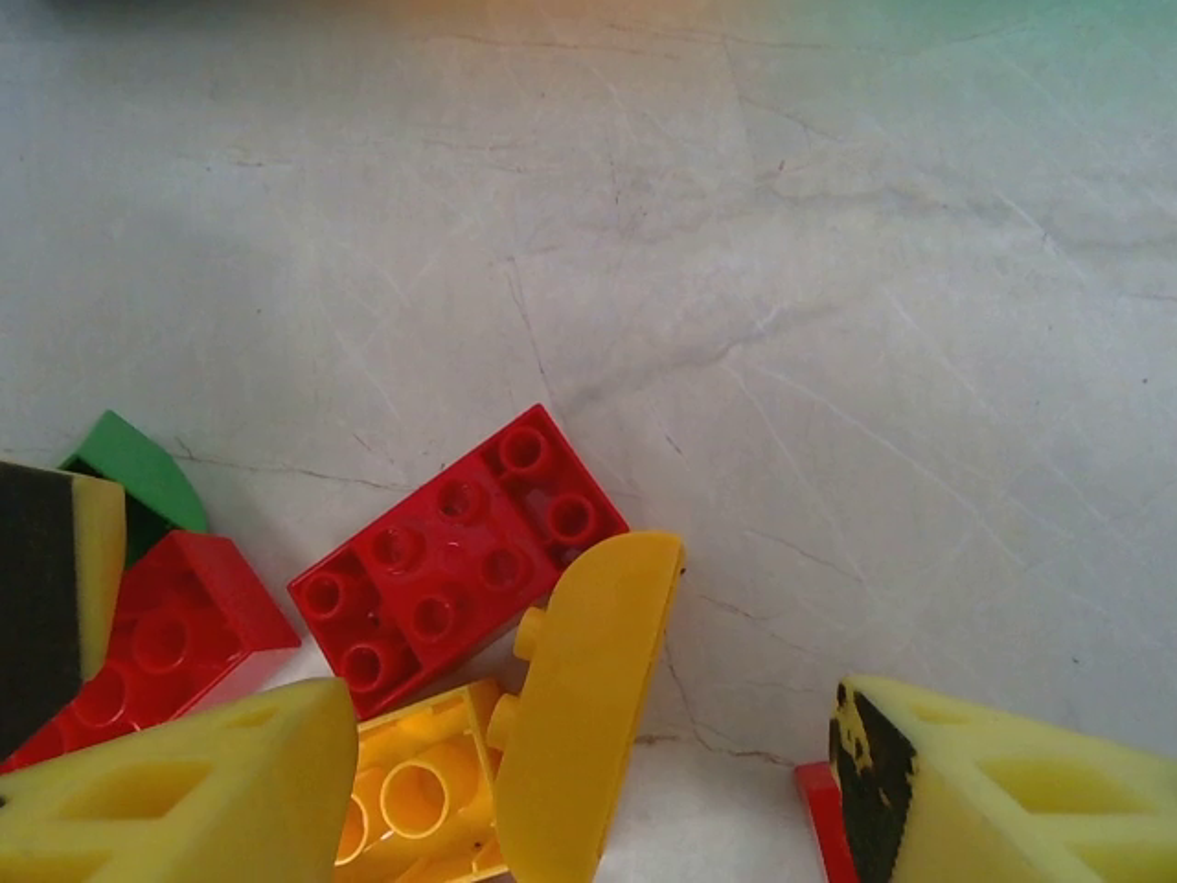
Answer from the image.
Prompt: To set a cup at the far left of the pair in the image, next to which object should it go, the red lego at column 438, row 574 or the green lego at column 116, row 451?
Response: The green lego.

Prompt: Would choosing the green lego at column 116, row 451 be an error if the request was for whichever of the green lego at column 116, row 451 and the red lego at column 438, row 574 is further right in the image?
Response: Yes.

